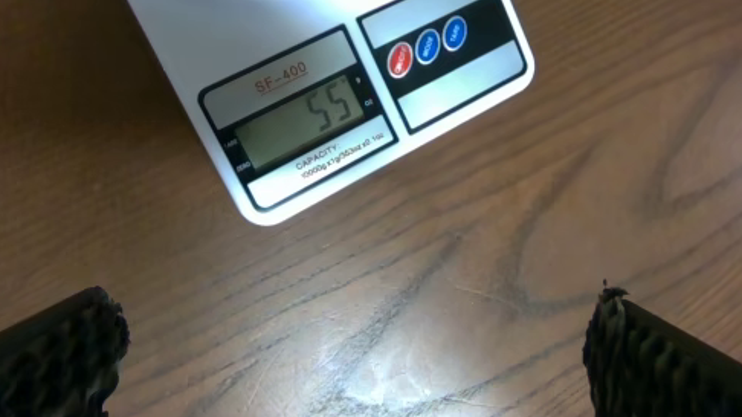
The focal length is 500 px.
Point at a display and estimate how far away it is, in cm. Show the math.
Pixel: (306, 119)
Endpoints: (246, 150), (355, 96)
Size in pixels = √((355 − 246)² + (150 − 96)²) = 122 px
True size ≈ 5.1 cm
Depth = focal length × true size / size in pixels = 500 × 5.1 / 122 = 20.9 cm
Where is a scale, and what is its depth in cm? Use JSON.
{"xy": [333, 28], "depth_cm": 20.8}
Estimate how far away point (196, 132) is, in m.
0.21
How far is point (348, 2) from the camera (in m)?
0.21
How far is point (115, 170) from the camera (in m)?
0.21
